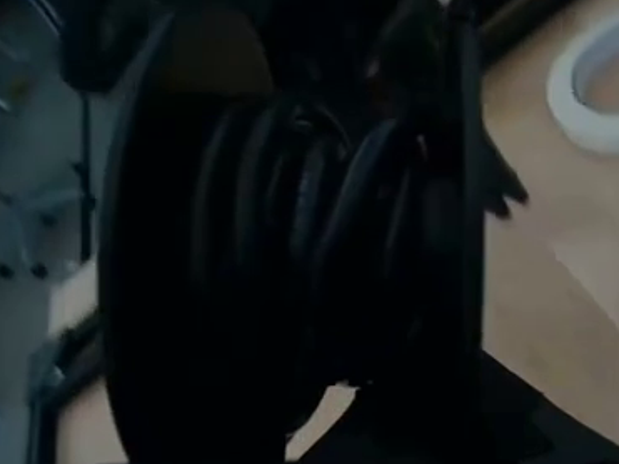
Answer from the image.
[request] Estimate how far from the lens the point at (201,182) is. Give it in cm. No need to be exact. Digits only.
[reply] 10
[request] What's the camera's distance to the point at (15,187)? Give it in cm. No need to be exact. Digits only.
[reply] 334
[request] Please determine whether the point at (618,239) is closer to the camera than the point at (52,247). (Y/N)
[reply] Y
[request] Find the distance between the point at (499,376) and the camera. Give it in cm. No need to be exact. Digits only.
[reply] 8
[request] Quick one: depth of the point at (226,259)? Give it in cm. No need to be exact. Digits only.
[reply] 10
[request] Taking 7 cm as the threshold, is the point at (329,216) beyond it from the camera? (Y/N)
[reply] Y
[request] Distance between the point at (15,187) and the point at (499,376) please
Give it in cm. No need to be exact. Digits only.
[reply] 367
